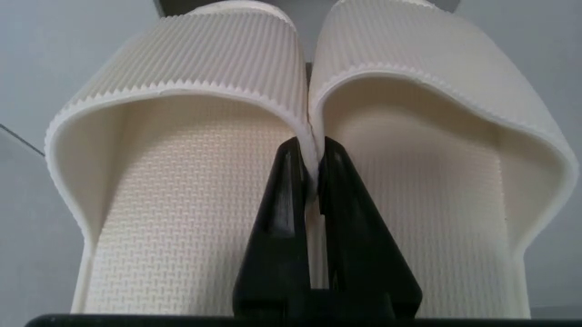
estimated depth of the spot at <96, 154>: 121mm
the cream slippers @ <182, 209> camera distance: 115mm
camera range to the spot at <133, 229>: 117mm
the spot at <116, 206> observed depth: 123mm
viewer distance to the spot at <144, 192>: 123mm
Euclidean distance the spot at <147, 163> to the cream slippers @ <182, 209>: 28mm
